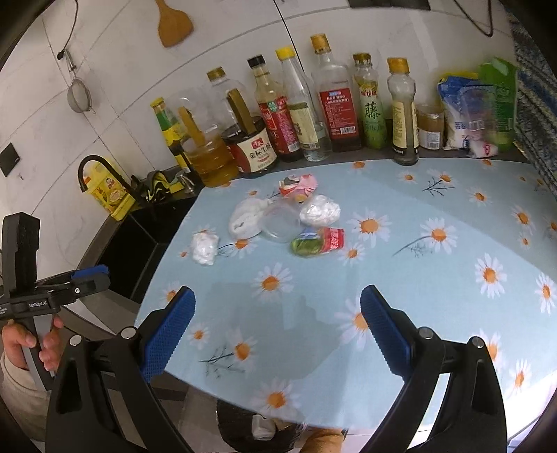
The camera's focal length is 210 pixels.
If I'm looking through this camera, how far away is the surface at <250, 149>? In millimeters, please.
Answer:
415 mm
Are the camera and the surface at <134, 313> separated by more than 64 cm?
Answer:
No
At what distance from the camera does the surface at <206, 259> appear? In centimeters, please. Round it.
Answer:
33 cm
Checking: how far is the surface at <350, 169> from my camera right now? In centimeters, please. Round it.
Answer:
38 cm
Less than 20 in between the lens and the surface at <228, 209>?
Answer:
Yes
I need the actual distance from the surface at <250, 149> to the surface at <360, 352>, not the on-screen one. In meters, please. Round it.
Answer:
0.40 m
